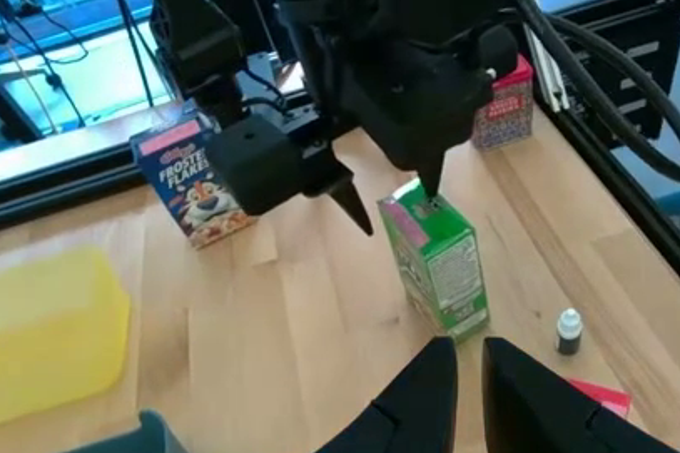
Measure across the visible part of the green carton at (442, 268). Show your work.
True size ≈ 13.1 cm
Edges: (414, 181), (464, 336)
Size in pixels = √((464 - 414)² + (336 - 181)²) = 163 px
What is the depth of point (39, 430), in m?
0.457
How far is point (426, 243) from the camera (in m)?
0.358
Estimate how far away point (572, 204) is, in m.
0.527
